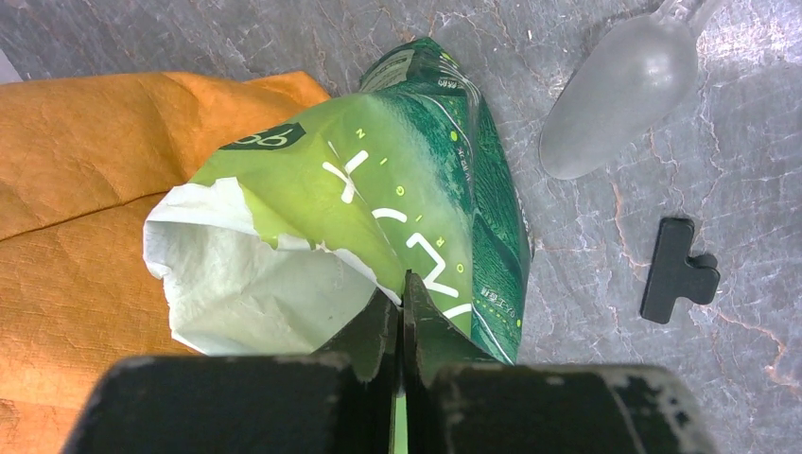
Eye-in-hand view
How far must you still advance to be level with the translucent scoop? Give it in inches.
5.3 inches.
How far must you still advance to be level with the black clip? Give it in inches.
3.6 inches.
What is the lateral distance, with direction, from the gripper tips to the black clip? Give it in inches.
8.6 inches right.
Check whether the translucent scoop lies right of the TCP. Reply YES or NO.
YES.
